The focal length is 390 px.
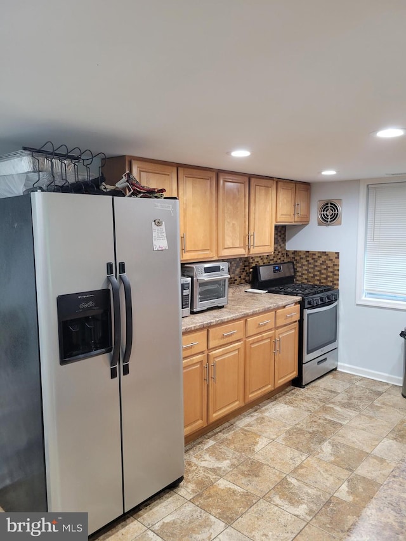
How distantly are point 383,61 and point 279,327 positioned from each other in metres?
2.79

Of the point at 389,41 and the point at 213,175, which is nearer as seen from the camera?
the point at 389,41

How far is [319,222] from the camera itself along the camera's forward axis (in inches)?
183

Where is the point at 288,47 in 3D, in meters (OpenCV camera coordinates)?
(0.25, -0.65, 1.15)

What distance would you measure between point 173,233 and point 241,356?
151 cm

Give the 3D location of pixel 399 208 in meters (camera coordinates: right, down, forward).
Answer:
(2.06, -0.65, 4.10)

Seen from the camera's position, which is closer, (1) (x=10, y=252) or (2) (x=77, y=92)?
(2) (x=77, y=92)

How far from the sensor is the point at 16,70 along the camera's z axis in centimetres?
127

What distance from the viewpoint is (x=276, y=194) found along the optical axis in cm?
414

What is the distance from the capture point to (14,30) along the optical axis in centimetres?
102

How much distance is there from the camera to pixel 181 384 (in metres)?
2.47

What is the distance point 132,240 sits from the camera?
2.11 metres

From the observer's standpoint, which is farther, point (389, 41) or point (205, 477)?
point (205, 477)

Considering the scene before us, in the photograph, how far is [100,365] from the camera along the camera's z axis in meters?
2.01

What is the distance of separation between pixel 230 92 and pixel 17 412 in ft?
6.15

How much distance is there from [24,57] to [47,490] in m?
1.87

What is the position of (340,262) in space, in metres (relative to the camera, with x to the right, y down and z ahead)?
(1.59, -0.09, 4.51)

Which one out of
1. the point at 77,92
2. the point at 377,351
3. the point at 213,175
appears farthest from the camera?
the point at 377,351

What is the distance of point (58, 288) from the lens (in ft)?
5.96

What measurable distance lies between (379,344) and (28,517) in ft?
12.0

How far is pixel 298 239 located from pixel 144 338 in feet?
10.2

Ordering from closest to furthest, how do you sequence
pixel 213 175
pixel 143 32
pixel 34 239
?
pixel 143 32
pixel 34 239
pixel 213 175

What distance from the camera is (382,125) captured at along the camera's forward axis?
1.99m
